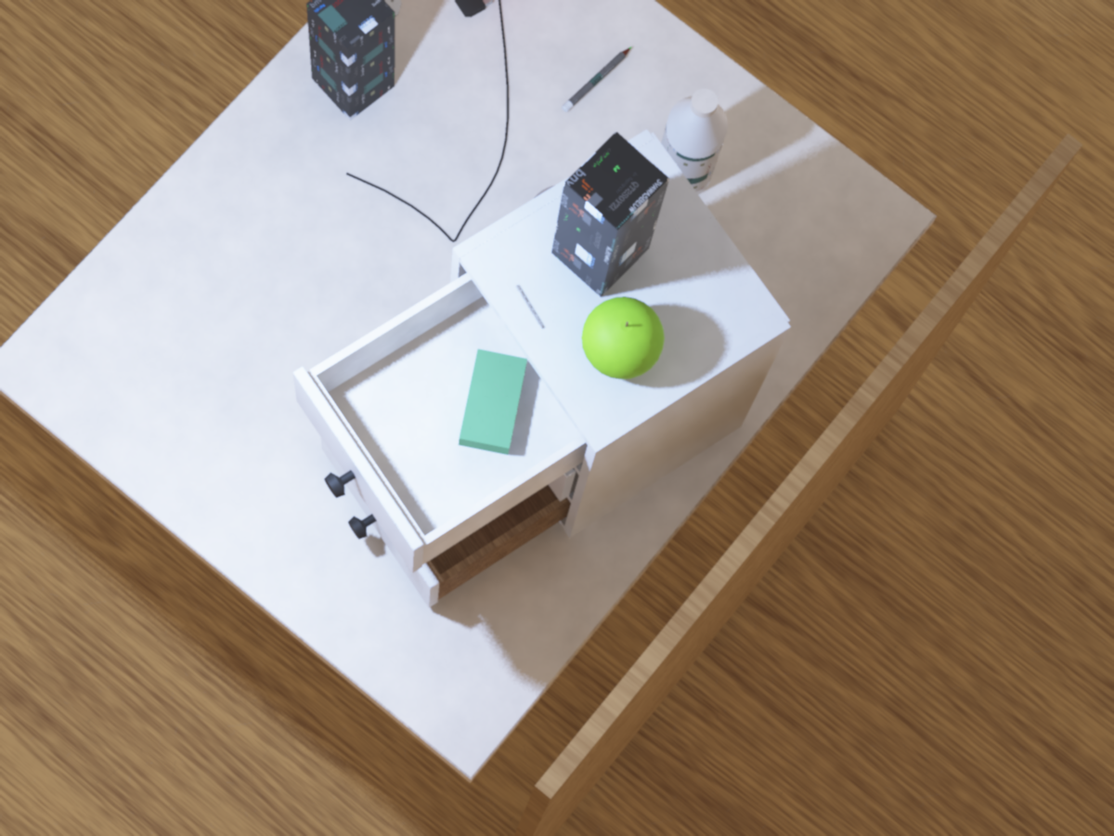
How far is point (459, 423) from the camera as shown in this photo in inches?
102.62

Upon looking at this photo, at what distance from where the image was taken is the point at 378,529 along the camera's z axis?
110.14 inches

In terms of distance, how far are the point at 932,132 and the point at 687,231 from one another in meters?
1.283

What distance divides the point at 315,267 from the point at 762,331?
62.9 cm

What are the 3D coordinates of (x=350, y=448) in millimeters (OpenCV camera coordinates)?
(-208, 30, 2486)

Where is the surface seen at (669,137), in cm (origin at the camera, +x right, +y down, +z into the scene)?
(12.9, -32.2, 283.8)

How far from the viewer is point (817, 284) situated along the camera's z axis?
9.669 ft

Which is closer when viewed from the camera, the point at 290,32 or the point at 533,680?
the point at 533,680

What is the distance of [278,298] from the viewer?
2898 millimetres

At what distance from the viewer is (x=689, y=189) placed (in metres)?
2.573

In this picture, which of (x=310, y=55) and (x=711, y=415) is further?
(x=310, y=55)

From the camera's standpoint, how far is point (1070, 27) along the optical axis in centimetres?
380.8

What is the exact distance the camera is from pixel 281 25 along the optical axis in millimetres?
3722

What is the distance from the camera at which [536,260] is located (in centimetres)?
254.0

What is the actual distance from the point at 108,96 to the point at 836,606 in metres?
1.308

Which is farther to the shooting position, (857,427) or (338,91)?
(338,91)

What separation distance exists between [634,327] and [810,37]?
145.0 centimetres
